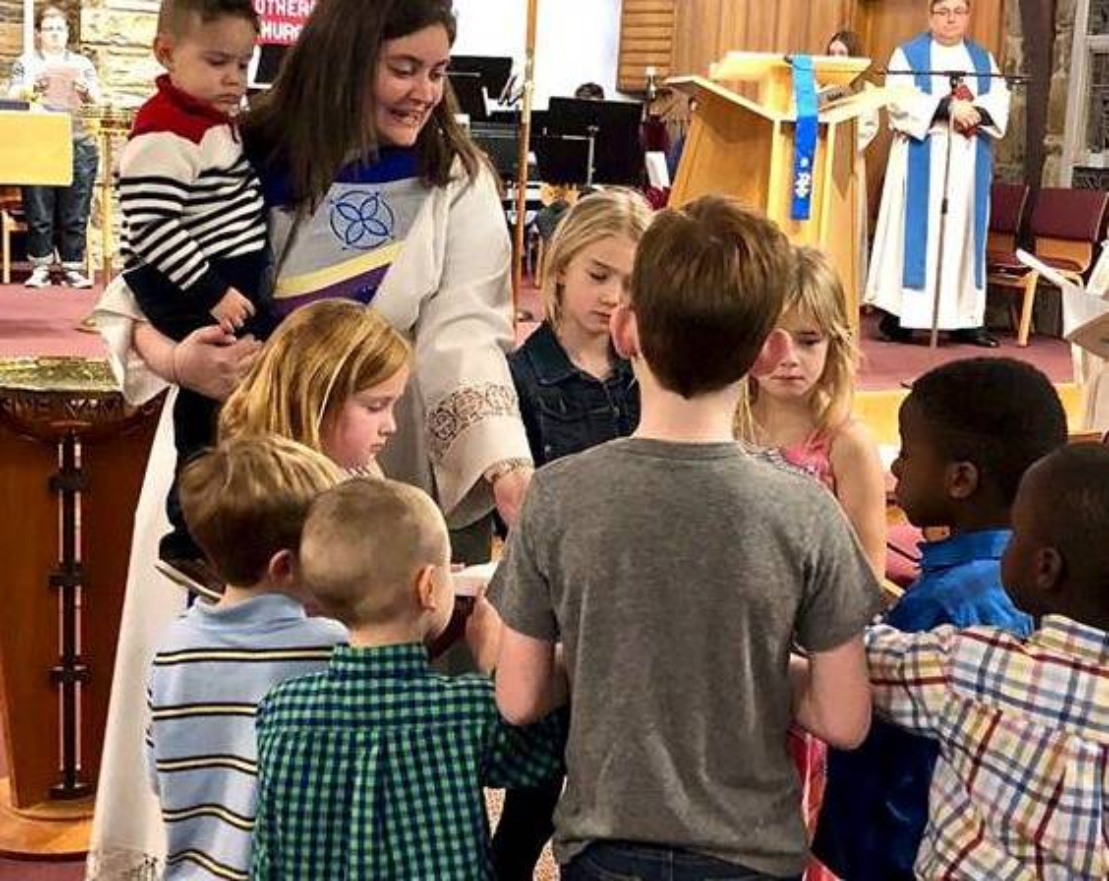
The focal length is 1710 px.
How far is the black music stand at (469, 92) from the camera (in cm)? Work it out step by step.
Endpoints: (469, 71), (469, 121)
Actual size ~ 31.3 cm
Apparent size = 121 - 71 = 50 px
Distance = focal length * actual size / apparent size = 1710 * 31.3 / 50 = 1070.5 cm
